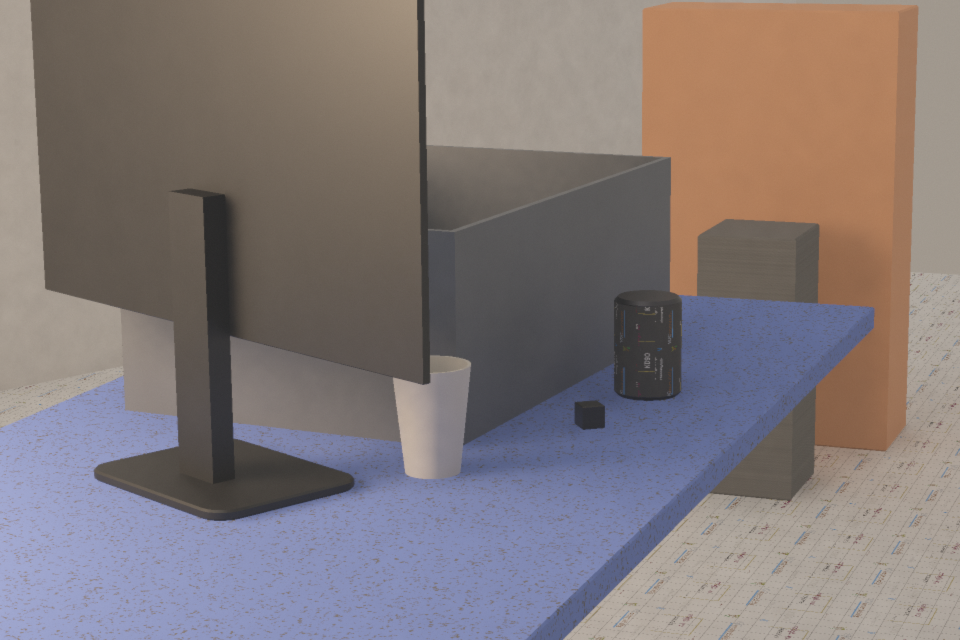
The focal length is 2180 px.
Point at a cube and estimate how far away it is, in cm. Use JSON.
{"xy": [589, 415], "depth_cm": 224.7}
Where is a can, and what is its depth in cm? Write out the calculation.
Position in the image: (647, 345)
Opposite edges: (648, 290), (648, 400)
Size in the image = 400 − 290 = 110 px
Real size ≈ 12.0 cm
Distance from the camera = focal length × real size ÷ size in the image = 2180 × 12.0 ÷ 110 = 237.8 cm
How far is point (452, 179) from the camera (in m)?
2.79
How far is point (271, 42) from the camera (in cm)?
190.8
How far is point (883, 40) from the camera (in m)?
4.53
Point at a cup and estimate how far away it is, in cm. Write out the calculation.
Position in the image: (434, 419)
Opposite edges: (432, 356), (432, 478)
Size in the image = 478 − 356 = 122 px
Real size ≈ 12.3 cm
Distance from the camera = focal length × real size ÷ size in the image = 2180 × 12.3 ÷ 122 = 219.8 cm
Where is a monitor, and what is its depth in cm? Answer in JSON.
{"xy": [238, 205], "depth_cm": 198.0}
